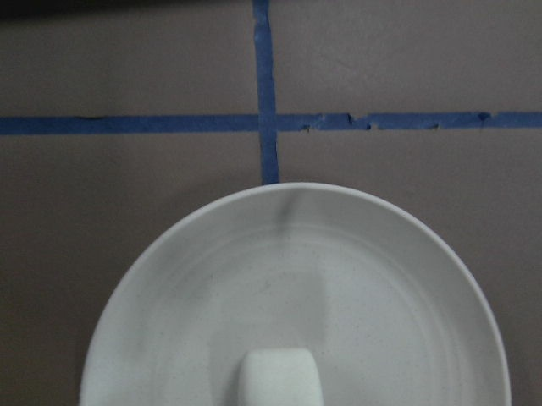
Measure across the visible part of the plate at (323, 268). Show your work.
Physical span ≈ 17.8 cm
Edges: (113, 294), (482, 294)
Apparent span = 482 - 113 = 369 px
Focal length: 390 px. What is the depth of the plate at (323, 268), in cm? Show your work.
Depth = focal length × physical span / apparent span = 390 × 17.8 / 369 = 18.8 cm
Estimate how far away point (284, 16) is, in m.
0.232
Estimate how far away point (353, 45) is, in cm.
23.3
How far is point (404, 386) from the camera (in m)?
0.206
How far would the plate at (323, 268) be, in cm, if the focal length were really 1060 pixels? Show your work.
Depth = focal length × physical span / apparent span = 1060 × 17.8 / 369 = 51.1 cm
